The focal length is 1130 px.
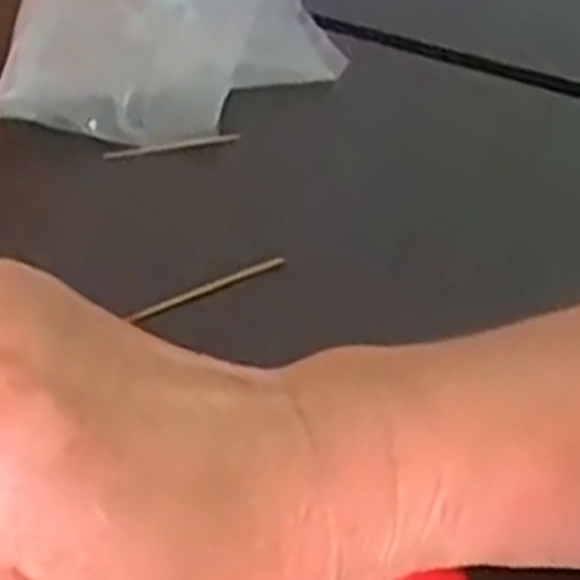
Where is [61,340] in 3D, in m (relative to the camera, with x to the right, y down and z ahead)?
(-0.040, 0.008, 0.204)

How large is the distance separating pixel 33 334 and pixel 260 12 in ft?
1.225

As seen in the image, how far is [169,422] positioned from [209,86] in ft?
1.019

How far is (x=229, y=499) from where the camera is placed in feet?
0.688

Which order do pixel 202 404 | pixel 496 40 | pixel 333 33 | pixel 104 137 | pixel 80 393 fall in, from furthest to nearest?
pixel 496 40 → pixel 333 33 → pixel 104 137 → pixel 202 404 → pixel 80 393

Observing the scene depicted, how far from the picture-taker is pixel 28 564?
0.612 feet

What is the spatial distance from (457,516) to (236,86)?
12.05 inches

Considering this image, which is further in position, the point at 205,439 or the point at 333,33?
the point at 333,33

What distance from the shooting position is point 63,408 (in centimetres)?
19.1

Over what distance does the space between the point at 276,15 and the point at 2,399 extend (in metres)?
0.388

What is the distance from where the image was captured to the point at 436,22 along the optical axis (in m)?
0.808

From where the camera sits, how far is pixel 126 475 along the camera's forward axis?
194 mm

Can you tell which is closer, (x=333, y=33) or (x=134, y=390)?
(x=134, y=390)

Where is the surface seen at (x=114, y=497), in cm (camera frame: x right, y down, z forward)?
(-2.8, 3.3, 19.2)

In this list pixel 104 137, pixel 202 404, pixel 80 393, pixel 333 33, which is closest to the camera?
pixel 80 393

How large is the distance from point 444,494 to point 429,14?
2.035ft

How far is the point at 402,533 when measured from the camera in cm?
23.3

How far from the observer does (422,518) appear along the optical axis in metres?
0.234

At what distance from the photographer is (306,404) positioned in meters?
0.233

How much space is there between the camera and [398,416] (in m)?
0.237

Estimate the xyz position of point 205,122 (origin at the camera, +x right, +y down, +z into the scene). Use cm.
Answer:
(-3.6, -7.1, 47.7)

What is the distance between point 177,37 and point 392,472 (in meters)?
0.339

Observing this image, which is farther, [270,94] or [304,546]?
[270,94]
